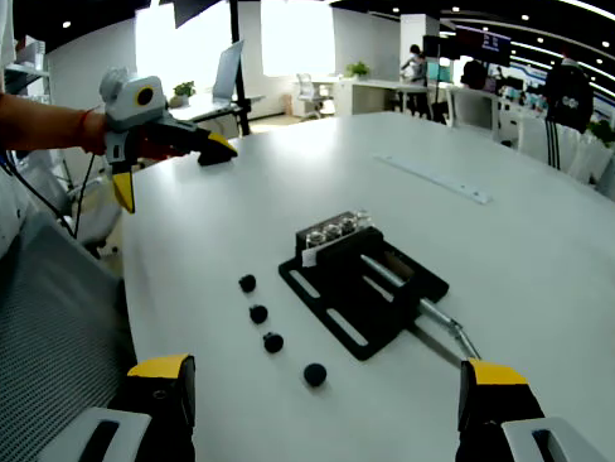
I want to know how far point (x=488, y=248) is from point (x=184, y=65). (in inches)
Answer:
180.2 in
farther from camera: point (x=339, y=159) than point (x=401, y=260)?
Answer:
yep
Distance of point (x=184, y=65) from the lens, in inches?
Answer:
130.5 in
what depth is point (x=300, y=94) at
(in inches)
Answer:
167.1 in
